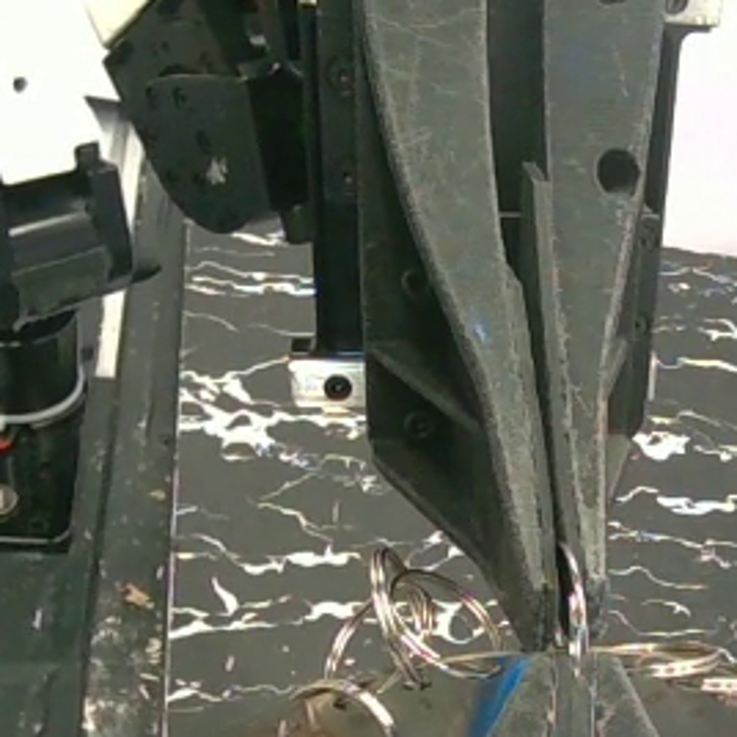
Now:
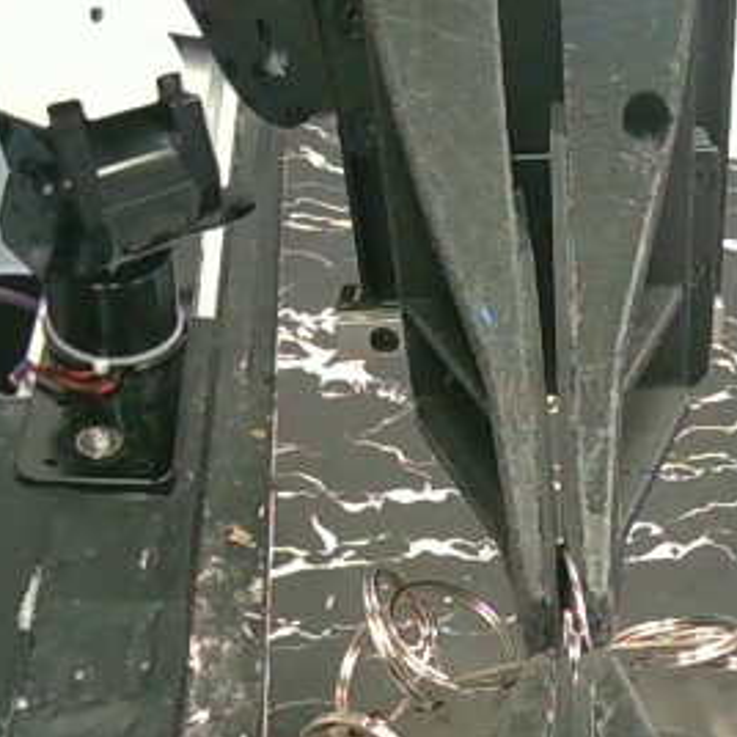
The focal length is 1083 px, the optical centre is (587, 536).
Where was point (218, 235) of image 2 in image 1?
[119, 297]
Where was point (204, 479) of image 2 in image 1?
[101, 539]
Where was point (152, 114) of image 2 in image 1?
[68, 180]
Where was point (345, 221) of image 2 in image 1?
[251, 285]
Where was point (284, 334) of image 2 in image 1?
[186, 396]
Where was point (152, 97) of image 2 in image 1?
[69, 165]
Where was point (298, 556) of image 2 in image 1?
[198, 618]
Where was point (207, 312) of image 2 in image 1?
[107, 372]
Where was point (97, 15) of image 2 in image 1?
[20, 84]
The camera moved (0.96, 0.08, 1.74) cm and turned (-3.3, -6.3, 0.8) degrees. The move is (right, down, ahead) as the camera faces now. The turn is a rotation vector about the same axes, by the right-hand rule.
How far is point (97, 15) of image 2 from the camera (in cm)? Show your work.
Match in image 1: (20, 84)
Lens distortion: too large to triangulate
Depth ≈ 41.6 cm
